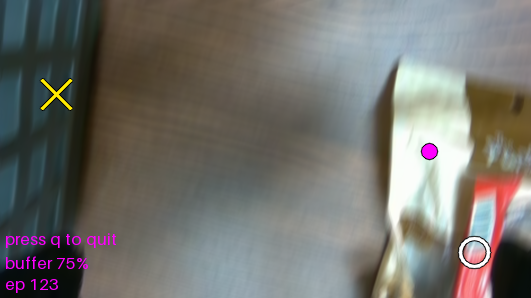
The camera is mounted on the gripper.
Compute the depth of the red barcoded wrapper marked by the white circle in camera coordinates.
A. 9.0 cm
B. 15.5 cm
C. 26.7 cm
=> A.
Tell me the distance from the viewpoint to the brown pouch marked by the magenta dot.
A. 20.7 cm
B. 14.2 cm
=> A.
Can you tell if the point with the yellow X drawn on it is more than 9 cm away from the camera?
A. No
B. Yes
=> B.
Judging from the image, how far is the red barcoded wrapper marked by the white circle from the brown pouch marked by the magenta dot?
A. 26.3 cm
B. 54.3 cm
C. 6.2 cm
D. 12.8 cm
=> D.
